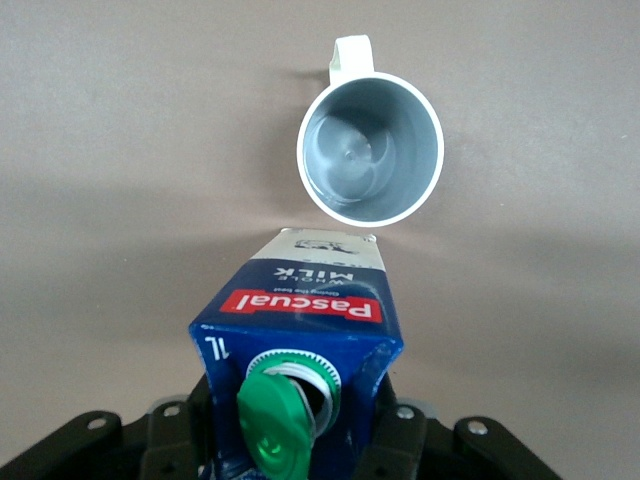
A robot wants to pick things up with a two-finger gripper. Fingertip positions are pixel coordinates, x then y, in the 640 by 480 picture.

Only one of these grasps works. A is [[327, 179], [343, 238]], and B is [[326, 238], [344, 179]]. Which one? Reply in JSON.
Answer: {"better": "B", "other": "slips"}

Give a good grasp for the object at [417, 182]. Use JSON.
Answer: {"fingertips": [[318, 61], [443, 130]]}

